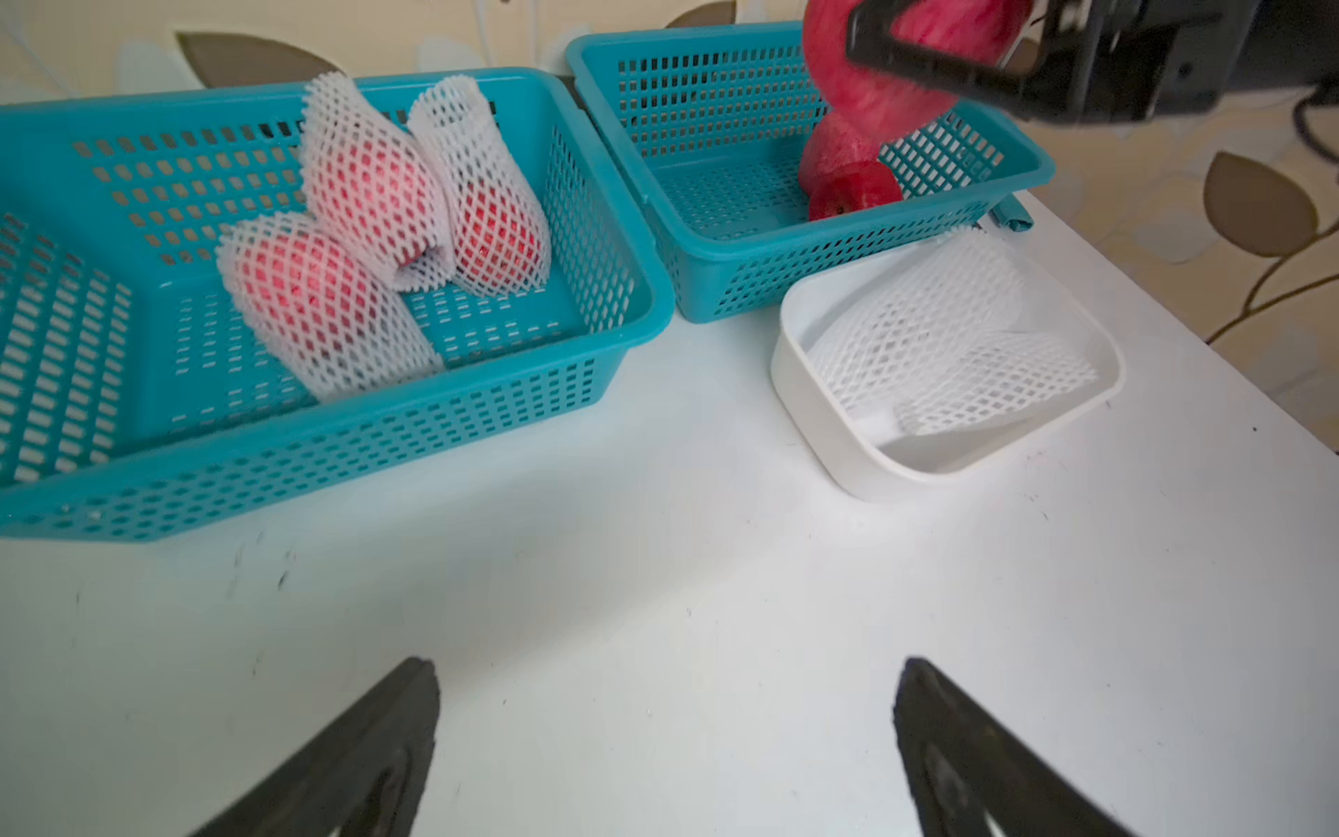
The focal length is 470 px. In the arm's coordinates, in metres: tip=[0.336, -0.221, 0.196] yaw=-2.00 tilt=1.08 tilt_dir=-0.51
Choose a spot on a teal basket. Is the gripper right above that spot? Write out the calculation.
Teal basket: at (160, 428)
Where the gripper would land: (615, 729)
Error right in the picture ≈ -0.292 m
Error up in the picture ≈ 0.149 m
Picture right, in the arm's axes = (cos(yaw), sin(yaw)) = (cos(-2.00), sin(-2.00)) = (-0.416, -0.909)
Picture up, in the arm's axes = (-sin(yaw), cos(yaw)) = (0.909, -0.416)
Move = error right × picture right + error up × picture up = -0.292 × (-0.416, -0.909) + 0.149 × (0.909, -0.416) = (0.257, 0.203) m
New position = tip + move = (0.336, -0.221) + (0.257, 0.203) = (0.593, -0.018) m
Length of the move = √(0.257² + 0.203²) = 0.328 m
Lined up (within 0.02 m)? 0.328 ≥ 0.02, so no
